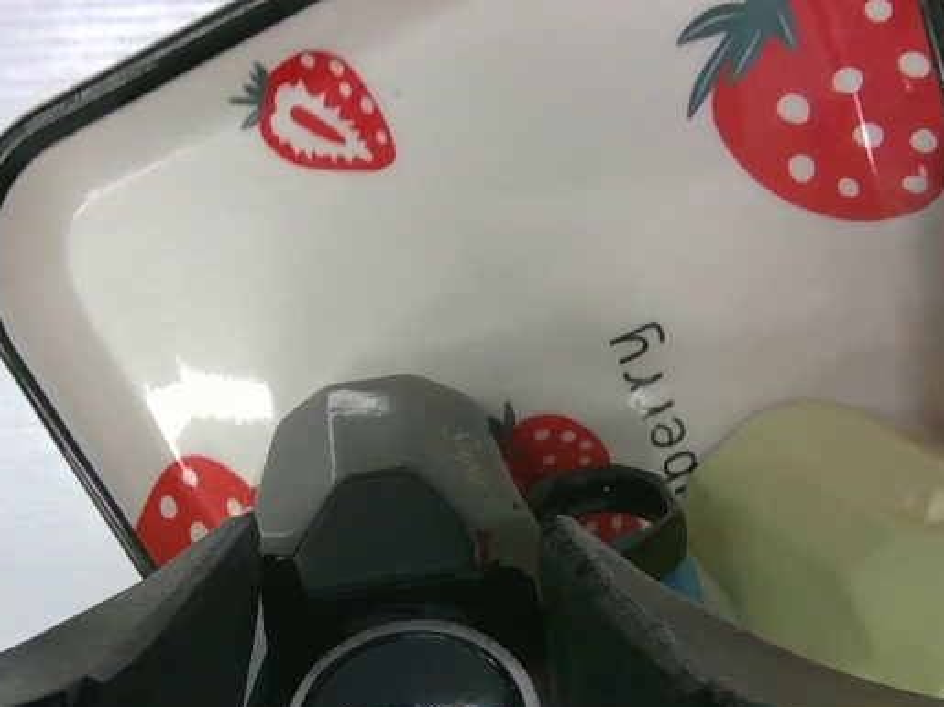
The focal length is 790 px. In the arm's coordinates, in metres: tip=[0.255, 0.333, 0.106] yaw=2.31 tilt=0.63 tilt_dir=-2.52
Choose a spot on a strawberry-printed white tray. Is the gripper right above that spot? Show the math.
Strawberry-printed white tray: at (574, 206)
Going straight down, the gripper lands at: (398, 531)
Gap right in the image ≈ 0.058 m
Gap up in the image ≈ 0.061 m
Image right, in the arm's axes = (cos(yaw), sin(yaw)) = (cos(2.31), sin(2.31)) = (-0.674, 0.739)
Image up, in the arm's axes = (-sin(yaw), cos(yaw)) = (-0.739, -0.674)
Move = gap right · image right + gap up · image up = 0.058 · (-0.674, 0.739) + 0.061 · (-0.739, -0.674) = (-0.084, 0.002) m
New position = tip + move = (0.255, 0.333) + (-0.084, 0.002) = (0.171, 0.335) m
Distance to move = √((-0.084)² + 0.002²) = 0.084 m
Lined up (within 0.02 m)? 0.084 ≥ 0.02, so no
